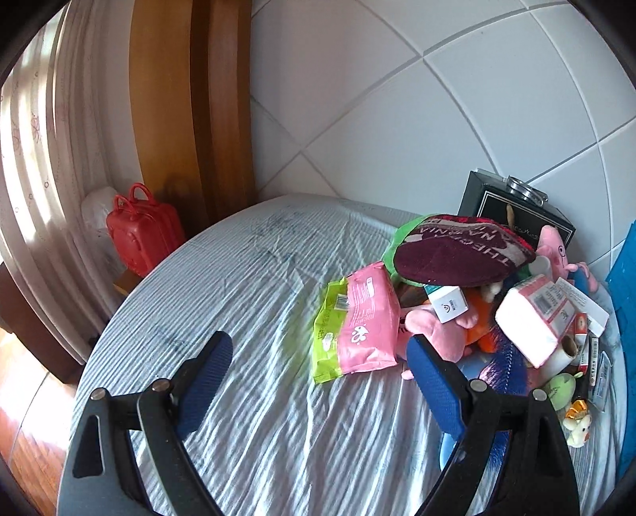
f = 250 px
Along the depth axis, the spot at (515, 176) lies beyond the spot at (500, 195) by 92 millimetres.
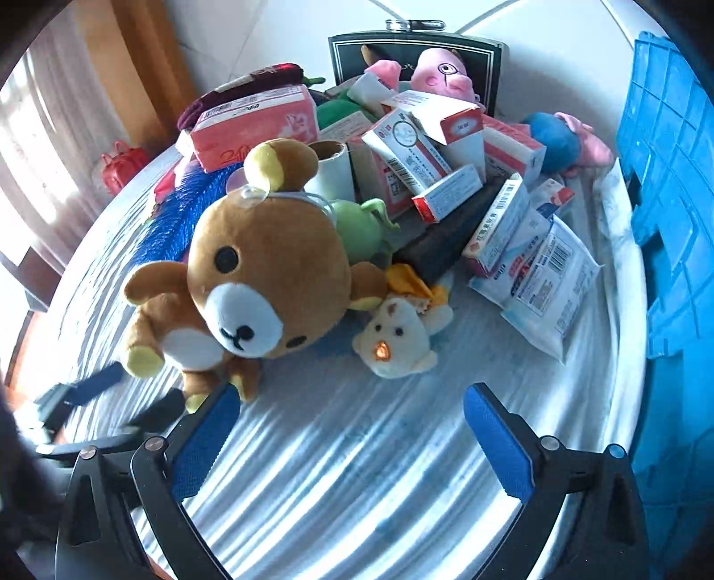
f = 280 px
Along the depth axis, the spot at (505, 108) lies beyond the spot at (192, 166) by 119 millimetres.
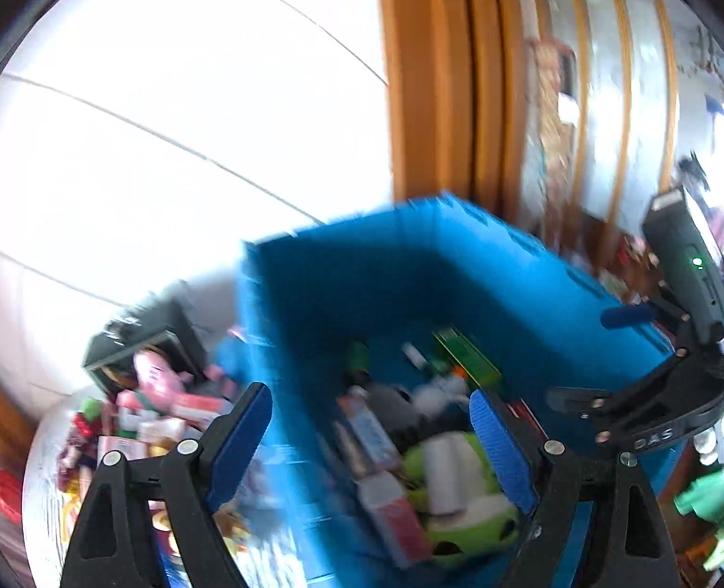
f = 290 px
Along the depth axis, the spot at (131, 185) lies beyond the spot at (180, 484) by 401 millimetres.
